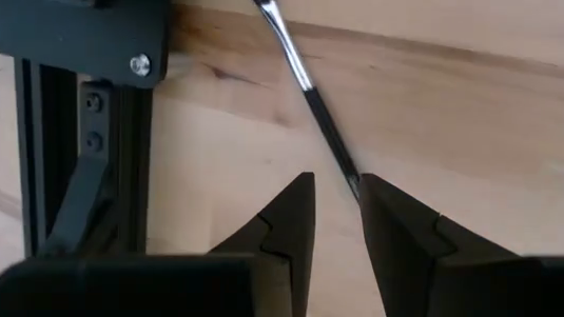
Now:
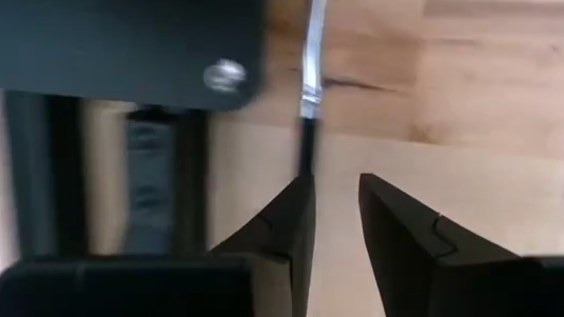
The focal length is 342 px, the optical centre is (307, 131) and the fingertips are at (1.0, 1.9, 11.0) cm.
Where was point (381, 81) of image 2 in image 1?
[258, 79]
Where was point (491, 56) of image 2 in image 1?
[331, 68]
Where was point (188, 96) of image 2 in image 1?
[119, 75]
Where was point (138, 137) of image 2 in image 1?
[89, 99]
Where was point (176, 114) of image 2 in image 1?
[116, 88]
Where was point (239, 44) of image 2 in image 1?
[152, 44]
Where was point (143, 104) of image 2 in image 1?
[97, 79]
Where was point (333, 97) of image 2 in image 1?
[227, 86]
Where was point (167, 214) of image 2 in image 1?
[106, 152]
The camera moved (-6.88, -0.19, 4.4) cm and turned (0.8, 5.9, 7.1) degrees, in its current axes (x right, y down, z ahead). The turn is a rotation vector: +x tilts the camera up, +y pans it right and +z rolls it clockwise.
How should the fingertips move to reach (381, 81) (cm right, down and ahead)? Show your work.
Same point in image 1: (258, 79)
Lens distortion: small
With the camera's turn undone = (258, 79) rotated by (-0.8, -5.9, -7.1) degrees = (216, 92)
Shift in x = 216 - 381 = -165 px
Pixels from centre = 216 - 307 = -91 px
Depth = (focal length * move right - pixels from centre * move ahead) / shift = (342 * (-6.88) - (-91) * 4.4) / (-165) = (-2352.96 - (-400.4)) / (-165) = -1952.56 / (-165) = 11.8 cm
Right of the camera = (x - centre x) * depth / focal length = (381 - 307) * 11.8 / 342 = 2.6 cm
Down from the camera = (y - centre y) * depth / focal length = (81 - 131) * 11.8 / 342 = -1.7 cm
Offset = (right, down, depth) - fingertips = (2.6, -1.7, 11.8) - (1.0, 1.9, 11.0) = (1.6, -3.6, 0.8) cm
Between the fingers? no
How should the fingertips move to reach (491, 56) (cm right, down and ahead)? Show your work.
Same point in image 1: (331, 68)
Lens distortion: small
With the camera's turn undone = (331, 68) rotated by (-0.8, -5.9, -7.1) degrees = (288, 73)
Shift in x = 288 - 491 = -203 px
Pixels from centre = 288 - 307 = -19 px
Depth = (focal length * move right - pixels from centre * move ahead) / shift = (342 * (-6.88) - (-19) * 4.4) / (-203) = (-2352.96 - (-83.6)) / (-203) = -2269.36 / (-203) = 11.2 cm
Right of the camera = (x - centre x) * depth / focal length = (491 - 307) * 11.2 / 342 = 6.0 cm
Down from the camera = (y - centre y) * depth / focal length = (56 - 131) * 11.2 / 342 = -2.5 cm
Offset = (right, down, depth) - fingertips = (6.0, -2.5, 11.2) - (1.0, 1.9, 11.0) = (5.0, -4.4, 0.2) cm
Between the fingers? no
